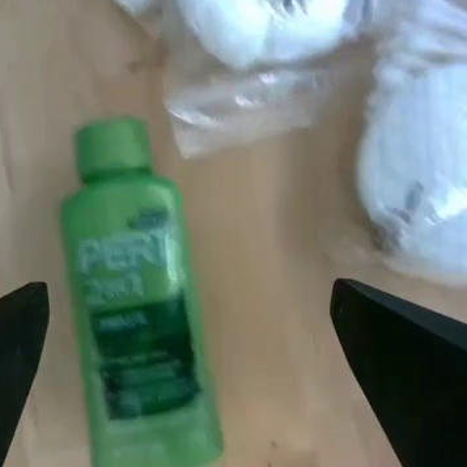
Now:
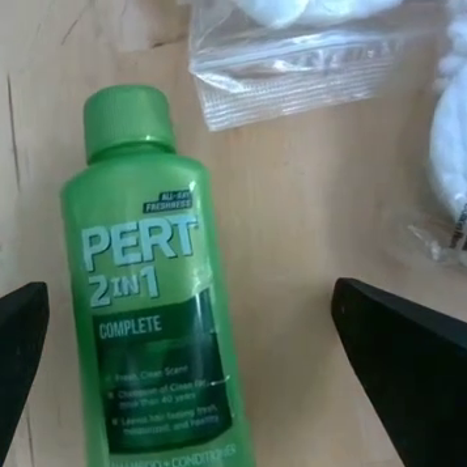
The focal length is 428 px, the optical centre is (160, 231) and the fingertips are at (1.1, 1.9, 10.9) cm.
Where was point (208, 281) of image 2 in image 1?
[182, 283]
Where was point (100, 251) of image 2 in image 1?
[94, 259]
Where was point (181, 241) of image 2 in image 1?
[159, 251]
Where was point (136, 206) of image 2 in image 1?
[123, 222]
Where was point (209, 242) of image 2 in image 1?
[182, 251]
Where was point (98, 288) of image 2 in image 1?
[93, 289]
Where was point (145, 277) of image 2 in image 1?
[131, 280]
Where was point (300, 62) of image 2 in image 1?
[255, 97]
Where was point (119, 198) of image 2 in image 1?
[109, 216]
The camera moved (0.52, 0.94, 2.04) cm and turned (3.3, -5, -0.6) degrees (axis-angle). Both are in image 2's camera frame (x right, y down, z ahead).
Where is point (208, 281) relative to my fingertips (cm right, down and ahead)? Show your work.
In image 1: (182, 283)
Lens distortion: small
Without the rotation = (182, 283) rotated by (-3.3, 5, 0.6) degrees = (219, 309)
Disparity in y = 309 − 281 = 28 px
Pixels from centre = 309 − 231 = 78 px
Depth = (focal length × move down − pixels from centre × move ahead) / disparity = (428 × 0.94 − 78 × 2.04) / 28 = (402.32 − 159.12) / 28 = 243.2 / 28 = 8.7 cm
Right of the camera = (x − centre x) × depth / focal length = (208 − 160) × 8.7 / 428 = 1.0 cm
Down from the camera = (y − centre y) × depth / focal length = (281 − 231) × 8.7 / 428 = 1.0 cm
From the fingertips = (right, down, depth) − fingertips = (1.0, 1.0, 8.7) − (1.1, 1.9, 10.9) = (-0.1, -0.9, -2.2) cm
If I closed now, would that point be between the fingertips? maybe
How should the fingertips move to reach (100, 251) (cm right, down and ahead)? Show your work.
In image 1: (94, 259)
Lens distortion: small
Without the rotation = (94, 259) rotated by (-3.3, 5, 0.6) degrees = (131, 283)
Disparity in y = 283 − 251 = 32 px
Pixels from centre = 283 − 231 = 52 px
Depth = (focal length × move down − pixels from centre × move ahead) / disparity = (428 × 0.94 − 52 × 2.04) / 32 = (402.32 − 106.08) / 32 = 296.24 / 32 = 9.3 cm
Right of the camera = (x − centre x) × depth / focal length = (100 − 160) × 9.3 / 428 = -1.3 cm
Down from the camera = (y − centre y) × depth / focal length = (251 − 231) × 9.3 / 428 = 0.4 cm
From the fingertips = (right, down, depth) − fingertips = (-1.3, 0.4, 9.3) − (1.1, 1.9, 10.9) = (-2.4, -1.5, -1.6) cm
If I closed now, would that point be between the fingertips? no
